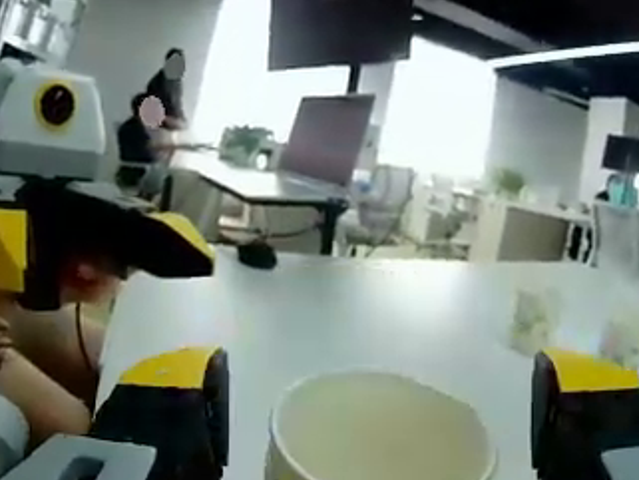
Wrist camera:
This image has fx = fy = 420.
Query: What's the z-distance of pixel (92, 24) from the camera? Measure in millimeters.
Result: Pixel (92, 24) sits about 4074 mm away.
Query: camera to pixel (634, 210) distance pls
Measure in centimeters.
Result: Approximately 196.1 cm.
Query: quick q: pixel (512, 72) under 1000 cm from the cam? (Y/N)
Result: Y.
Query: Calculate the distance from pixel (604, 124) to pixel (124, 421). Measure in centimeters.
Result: About 718.1 cm, straight-line.
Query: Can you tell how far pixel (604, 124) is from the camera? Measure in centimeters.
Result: I'd say 538.1 cm.
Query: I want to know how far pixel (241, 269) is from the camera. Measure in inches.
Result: That's 28.0 in.
